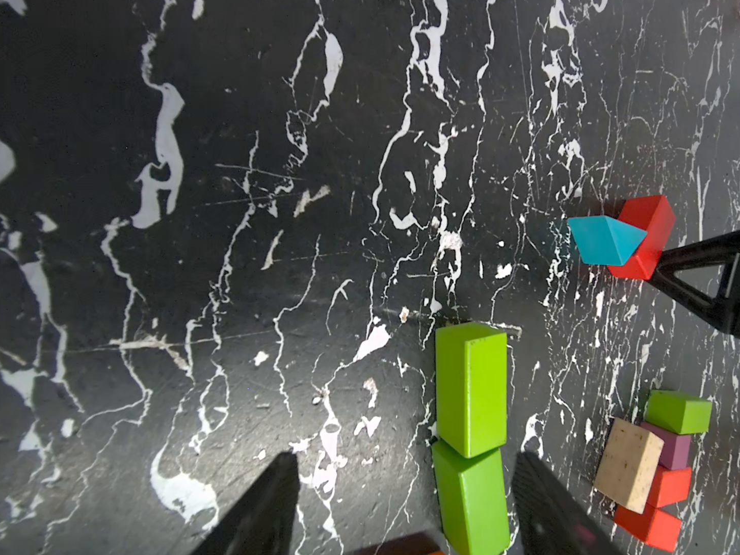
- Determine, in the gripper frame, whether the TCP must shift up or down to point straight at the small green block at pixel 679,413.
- down
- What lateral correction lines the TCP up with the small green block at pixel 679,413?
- right by 243 millimeters
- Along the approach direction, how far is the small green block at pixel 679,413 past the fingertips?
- 160 millimeters
